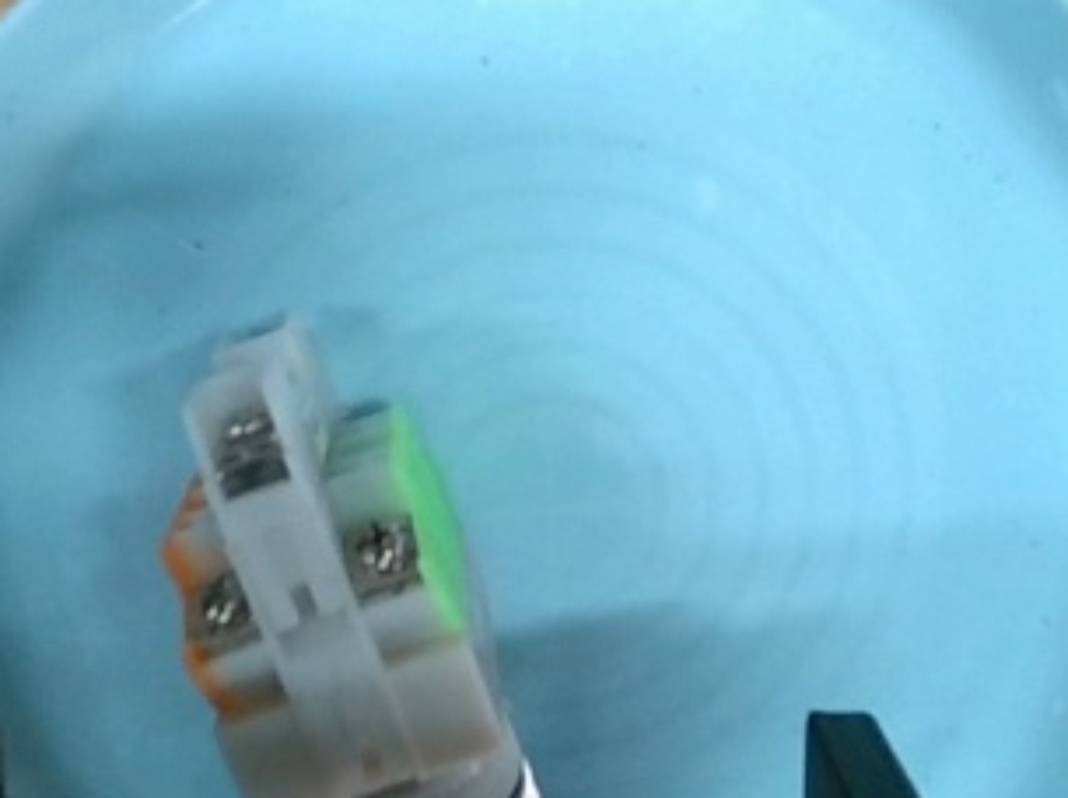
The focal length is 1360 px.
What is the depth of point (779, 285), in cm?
18.6
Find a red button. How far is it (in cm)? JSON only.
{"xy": [362, 659], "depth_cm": 15.4}
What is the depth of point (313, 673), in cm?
15.4
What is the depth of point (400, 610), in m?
0.154
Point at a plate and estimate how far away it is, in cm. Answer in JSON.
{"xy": [838, 257], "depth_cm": 18.6}
